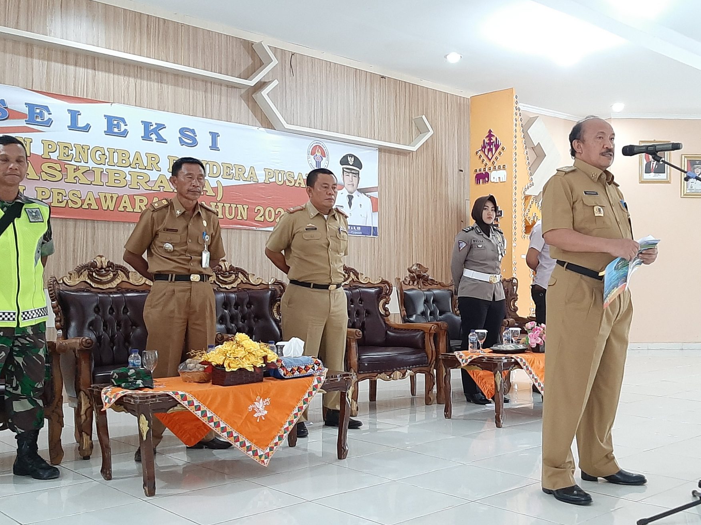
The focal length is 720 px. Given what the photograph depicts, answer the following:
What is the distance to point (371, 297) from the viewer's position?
5937mm

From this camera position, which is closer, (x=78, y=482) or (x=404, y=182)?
(x=78, y=482)

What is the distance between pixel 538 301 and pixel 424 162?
7.78 ft

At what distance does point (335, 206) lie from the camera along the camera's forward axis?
21.7ft

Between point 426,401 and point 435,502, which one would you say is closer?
point 435,502

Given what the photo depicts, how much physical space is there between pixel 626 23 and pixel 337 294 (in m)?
4.06

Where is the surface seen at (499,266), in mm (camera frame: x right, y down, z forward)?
(1195, 30, 5710)

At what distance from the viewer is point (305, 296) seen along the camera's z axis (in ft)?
14.6

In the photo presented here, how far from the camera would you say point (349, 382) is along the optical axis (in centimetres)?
393

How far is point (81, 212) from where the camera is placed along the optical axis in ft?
17.7

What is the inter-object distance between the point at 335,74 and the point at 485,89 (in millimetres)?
1959

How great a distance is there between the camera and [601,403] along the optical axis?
3.07m

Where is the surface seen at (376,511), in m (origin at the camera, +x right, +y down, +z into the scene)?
(0.10, 1.00, 2.91)

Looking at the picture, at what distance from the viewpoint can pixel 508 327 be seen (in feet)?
19.5

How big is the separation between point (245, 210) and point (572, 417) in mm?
3926

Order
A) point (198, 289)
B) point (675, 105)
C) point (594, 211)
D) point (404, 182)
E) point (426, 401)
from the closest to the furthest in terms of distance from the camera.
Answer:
point (594, 211)
point (198, 289)
point (426, 401)
point (404, 182)
point (675, 105)

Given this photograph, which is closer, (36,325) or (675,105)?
(36,325)

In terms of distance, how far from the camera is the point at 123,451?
418 cm

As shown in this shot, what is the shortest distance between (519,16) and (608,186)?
3.46m

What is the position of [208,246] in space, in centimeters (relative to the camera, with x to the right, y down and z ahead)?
(-83, -9, 436)

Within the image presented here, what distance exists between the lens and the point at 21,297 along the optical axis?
11.6 feet

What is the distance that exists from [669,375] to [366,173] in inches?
144

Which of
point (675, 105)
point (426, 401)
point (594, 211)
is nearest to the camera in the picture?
point (594, 211)
